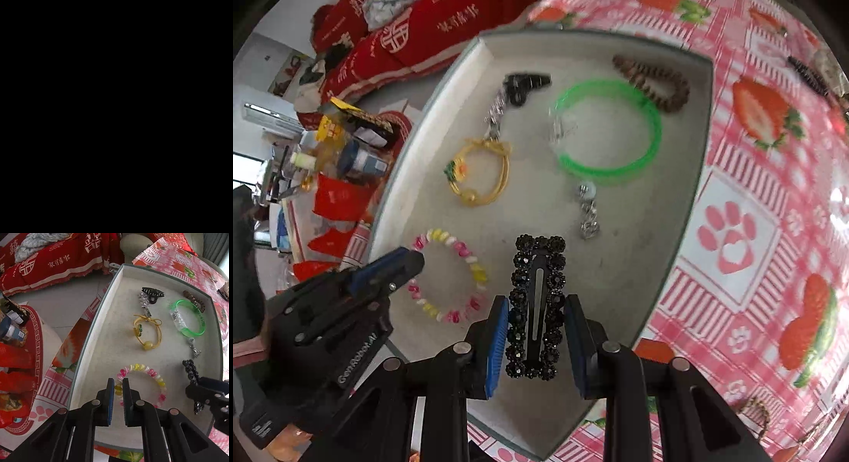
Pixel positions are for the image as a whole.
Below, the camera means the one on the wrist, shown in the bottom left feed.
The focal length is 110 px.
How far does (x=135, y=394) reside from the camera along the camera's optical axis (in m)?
0.091

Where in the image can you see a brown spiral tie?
[195, 300]

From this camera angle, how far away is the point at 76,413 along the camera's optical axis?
0.069 m

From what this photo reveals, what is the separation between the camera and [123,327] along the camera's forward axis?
16.4cm

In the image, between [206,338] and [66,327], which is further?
[66,327]

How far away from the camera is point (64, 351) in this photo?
135mm

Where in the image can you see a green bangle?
(200, 321)

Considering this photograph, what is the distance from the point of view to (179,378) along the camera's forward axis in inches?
5.39

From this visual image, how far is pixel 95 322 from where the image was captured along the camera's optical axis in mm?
135

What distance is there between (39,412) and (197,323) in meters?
0.307

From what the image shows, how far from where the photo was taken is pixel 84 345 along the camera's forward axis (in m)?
0.122

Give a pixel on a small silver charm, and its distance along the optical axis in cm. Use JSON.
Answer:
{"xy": [194, 349], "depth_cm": 14.9}

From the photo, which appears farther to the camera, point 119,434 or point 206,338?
point 206,338

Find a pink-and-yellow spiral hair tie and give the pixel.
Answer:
[154, 375]

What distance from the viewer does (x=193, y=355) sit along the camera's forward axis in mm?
146

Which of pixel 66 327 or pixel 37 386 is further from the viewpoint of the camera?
pixel 66 327

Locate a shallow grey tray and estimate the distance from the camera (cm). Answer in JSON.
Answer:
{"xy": [98, 342], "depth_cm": 15.8}

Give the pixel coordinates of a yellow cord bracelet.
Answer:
[158,337]

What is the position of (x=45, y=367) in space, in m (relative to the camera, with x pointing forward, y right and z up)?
(0.366, -0.277, -0.077)

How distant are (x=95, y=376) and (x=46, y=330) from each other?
447 mm

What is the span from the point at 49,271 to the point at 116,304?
103.8cm

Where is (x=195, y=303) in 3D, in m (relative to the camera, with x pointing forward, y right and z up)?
(0.164, 0.162, 0.094)
